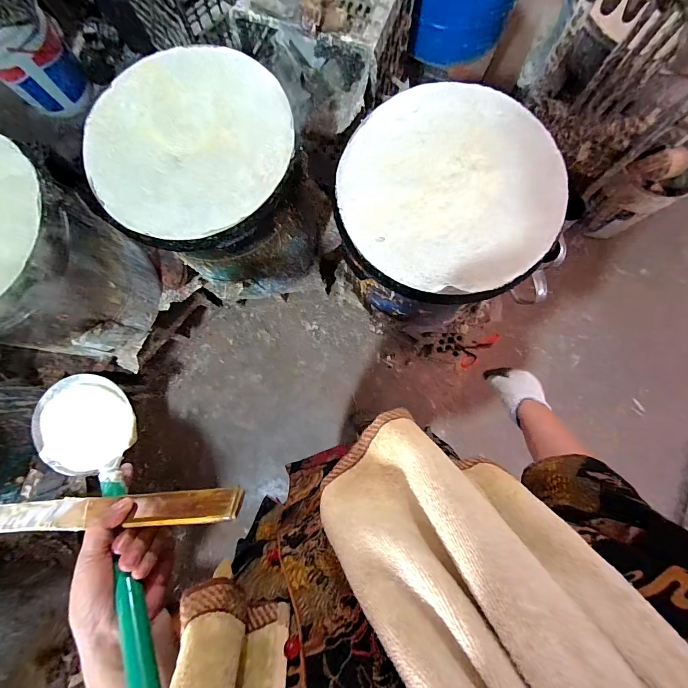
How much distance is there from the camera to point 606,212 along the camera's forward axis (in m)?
1.307

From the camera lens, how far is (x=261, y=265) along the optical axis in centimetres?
80.7

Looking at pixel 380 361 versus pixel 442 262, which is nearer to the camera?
pixel 442 262

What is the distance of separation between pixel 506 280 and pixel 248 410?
43.67 inches

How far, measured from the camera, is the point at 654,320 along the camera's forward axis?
57.81 inches

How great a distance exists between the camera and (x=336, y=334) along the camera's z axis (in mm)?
1434

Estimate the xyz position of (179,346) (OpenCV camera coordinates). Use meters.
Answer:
(-0.652, 0.009, 1.374)

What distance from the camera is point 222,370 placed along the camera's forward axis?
1412mm

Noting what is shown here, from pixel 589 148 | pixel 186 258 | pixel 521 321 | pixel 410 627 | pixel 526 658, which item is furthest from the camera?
pixel 521 321

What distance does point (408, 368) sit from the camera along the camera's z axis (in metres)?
1.426

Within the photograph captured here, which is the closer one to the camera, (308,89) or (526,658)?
(526,658)

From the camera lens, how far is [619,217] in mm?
1287

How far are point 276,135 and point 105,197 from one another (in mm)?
318

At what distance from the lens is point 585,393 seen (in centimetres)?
139.4

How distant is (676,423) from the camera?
56.91 inches

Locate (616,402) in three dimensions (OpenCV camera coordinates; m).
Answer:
(1.117, 0.240, 1.423)

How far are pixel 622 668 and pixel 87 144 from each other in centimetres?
88.5

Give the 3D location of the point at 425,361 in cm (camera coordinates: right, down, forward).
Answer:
(32.8, 7.0, 139.7)

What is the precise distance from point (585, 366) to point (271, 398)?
4.097 feet

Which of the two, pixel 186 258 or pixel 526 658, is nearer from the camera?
pixel 526 658

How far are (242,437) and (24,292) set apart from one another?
2.954 ft

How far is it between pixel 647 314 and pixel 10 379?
89.89 inches

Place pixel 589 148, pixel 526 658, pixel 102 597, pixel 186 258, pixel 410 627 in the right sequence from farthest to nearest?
pixel 589 148 > pixel 186 258 > pixel 102 597 > pixel 410 627 > pixel 526 658
